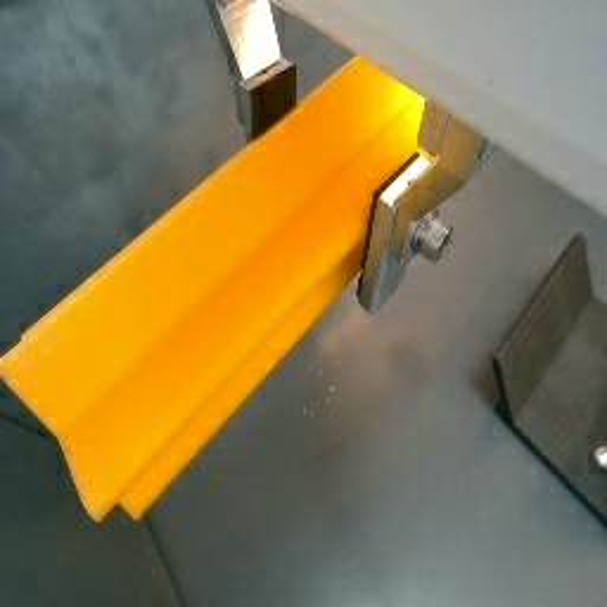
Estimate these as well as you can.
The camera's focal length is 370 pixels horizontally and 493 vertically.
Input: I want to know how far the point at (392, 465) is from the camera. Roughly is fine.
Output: approx. 23 centimeters
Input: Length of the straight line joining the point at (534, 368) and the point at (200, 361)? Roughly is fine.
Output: approx. 23 centimeters
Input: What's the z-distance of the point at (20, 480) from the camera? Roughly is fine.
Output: approx. 18 centimeters
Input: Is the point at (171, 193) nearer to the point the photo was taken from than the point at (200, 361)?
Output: no
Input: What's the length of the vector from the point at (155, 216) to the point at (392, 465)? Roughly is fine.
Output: approx. 19 centimeters
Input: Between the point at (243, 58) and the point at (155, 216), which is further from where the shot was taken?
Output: the point at (155, 216)
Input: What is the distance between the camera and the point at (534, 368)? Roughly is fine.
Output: approx. 25 centimeters
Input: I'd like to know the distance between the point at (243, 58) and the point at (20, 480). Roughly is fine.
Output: approx. 18 centimeters
